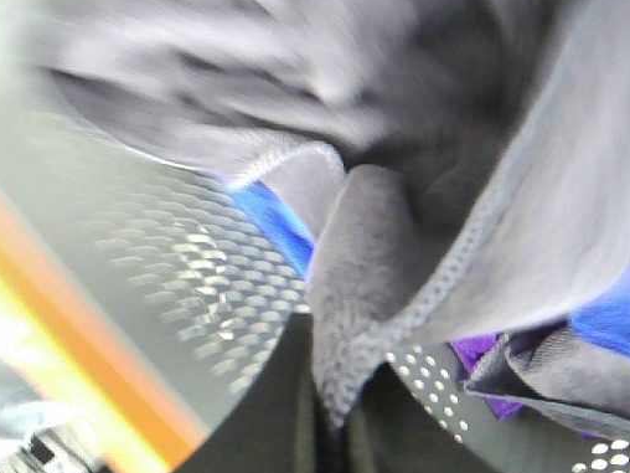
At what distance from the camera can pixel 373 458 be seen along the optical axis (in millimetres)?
73

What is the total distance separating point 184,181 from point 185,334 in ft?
0.287

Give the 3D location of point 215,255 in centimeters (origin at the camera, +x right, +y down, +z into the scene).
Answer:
(-5.2, 0.9, 31.8)

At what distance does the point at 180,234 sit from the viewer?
31.4 centimetres

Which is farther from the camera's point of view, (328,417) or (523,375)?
(523,375)

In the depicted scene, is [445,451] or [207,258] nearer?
[445,451]

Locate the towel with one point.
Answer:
(423, 112)

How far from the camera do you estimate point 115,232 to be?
294 mm

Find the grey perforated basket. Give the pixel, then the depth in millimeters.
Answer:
(176, 262), 304 millimeters

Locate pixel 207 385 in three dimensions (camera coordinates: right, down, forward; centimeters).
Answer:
(-4.7, 6.5, 27.3)

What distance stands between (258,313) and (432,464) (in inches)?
9.65

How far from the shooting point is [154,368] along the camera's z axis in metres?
0.265

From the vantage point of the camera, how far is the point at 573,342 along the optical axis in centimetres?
31.2

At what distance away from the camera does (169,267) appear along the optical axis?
300mm

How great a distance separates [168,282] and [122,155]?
0.072 m

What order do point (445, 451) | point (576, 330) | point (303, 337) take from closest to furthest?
1. point (445, 451)
2. point (303, 337)
3. point (576, 330)

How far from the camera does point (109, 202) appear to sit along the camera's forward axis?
0.987 ft

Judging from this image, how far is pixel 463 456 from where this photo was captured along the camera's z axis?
0.241 ft
